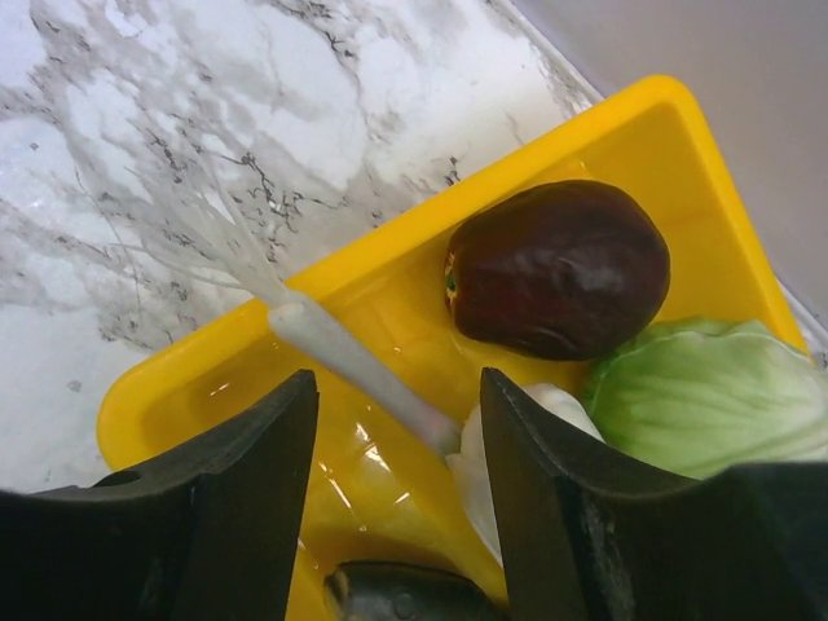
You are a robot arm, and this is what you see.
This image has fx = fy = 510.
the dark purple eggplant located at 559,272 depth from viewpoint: 17.9 centimeters
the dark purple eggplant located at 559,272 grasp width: 8.4 centimeters
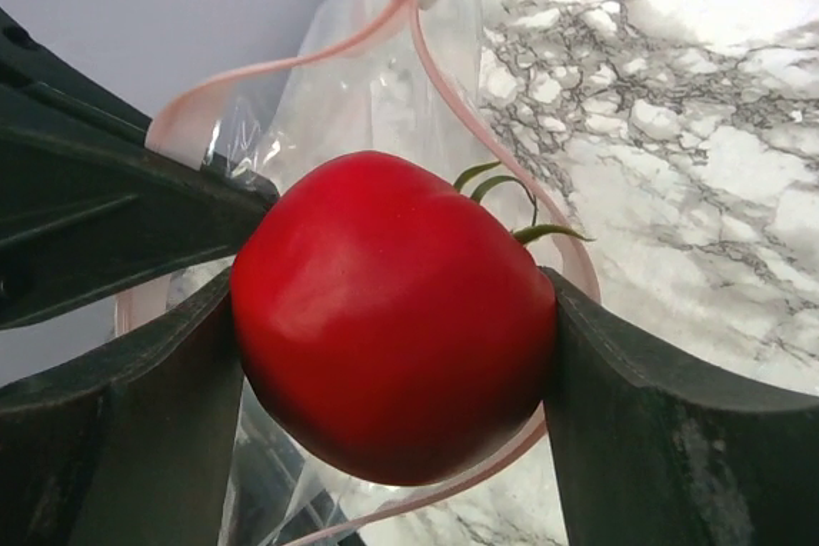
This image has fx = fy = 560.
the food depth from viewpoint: 10.1 centimeters
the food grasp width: 6.9 centimeters
